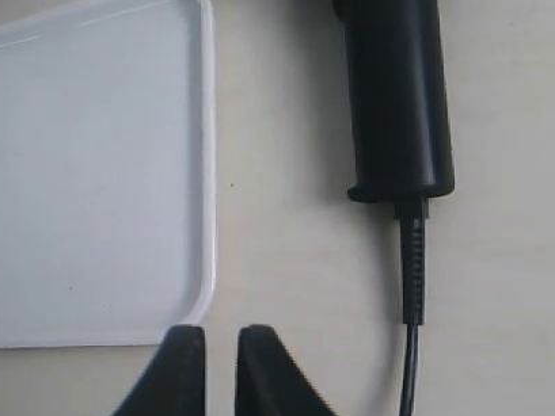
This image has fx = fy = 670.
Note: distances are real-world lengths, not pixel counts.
Straight-line distance, pixel <448, 384> to pixel <356, 374>: 0.04m.
From the lens, pixel <292, 302> is about 0.30m away.
The distance from the camera to pixel <547, 271> comes out to 0.26m.
In camera coordinates, pixel <448, 384> has a depth of 0.27m.
Measured from the camera, the farther of pixel <68, 401> and pixel <356, 374> is pixel <68, 401>.
